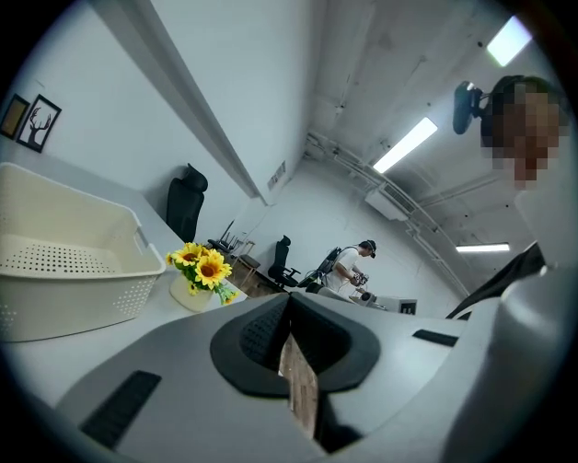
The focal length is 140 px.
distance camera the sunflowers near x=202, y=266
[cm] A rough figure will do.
about 31 cm
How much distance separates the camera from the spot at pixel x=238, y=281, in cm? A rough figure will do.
about 213 cm
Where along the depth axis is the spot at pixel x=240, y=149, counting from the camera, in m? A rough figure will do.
about 1.16 m
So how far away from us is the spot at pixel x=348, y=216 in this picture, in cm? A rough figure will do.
about 306 cm
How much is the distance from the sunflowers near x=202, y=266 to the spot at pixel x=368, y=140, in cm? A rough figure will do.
about 271 cm
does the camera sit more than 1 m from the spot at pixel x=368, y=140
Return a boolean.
true
